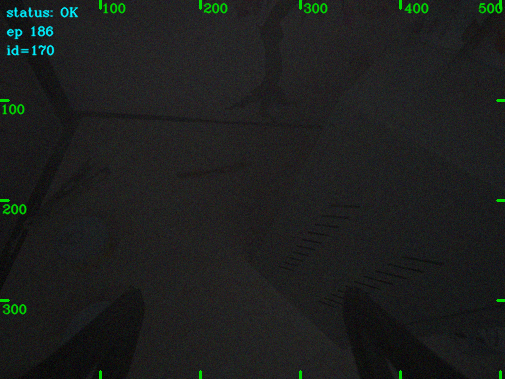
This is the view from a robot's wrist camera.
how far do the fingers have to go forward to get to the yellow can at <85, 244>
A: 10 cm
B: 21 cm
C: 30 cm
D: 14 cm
B: 21 cm

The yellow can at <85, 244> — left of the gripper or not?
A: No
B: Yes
B: Yes

